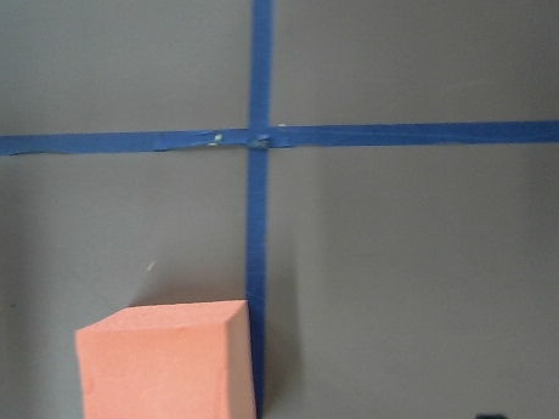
1. Depth reading at point 71,227? (in millimetres) Leave out the unit.
272
2. What is the true 3D distance from point 450,34 to point 137,301? (in millimetres) Leave out the unit.
192
3. Give an estimate of the distance between point 308,160 and point 325,337. (in millimetres) Leave out the unit.
83
4. So how far away from us is point 1,94 in this picture? (in millimetres) Leave out the unit.
274
